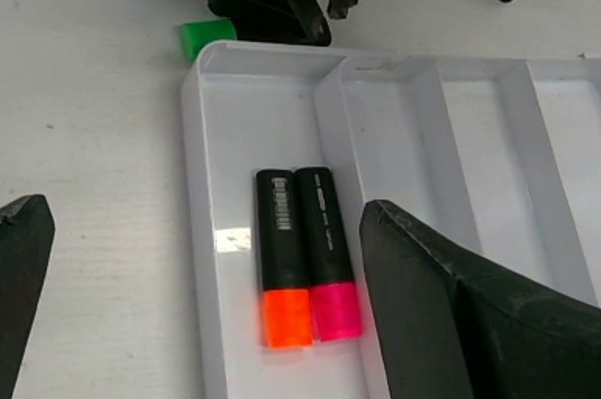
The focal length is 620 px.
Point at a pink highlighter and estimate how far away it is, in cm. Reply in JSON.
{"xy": [333, 278], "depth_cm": 35.9}
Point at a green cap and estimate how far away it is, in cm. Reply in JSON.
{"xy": [197, 35], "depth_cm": 39.0}
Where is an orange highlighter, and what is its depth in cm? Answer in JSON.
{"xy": [288, 323], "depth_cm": 34.6}
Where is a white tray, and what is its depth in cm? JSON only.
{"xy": [586, 172], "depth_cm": 46.7}
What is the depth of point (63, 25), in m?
0.378
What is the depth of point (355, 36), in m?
0.445
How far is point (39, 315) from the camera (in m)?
0.323
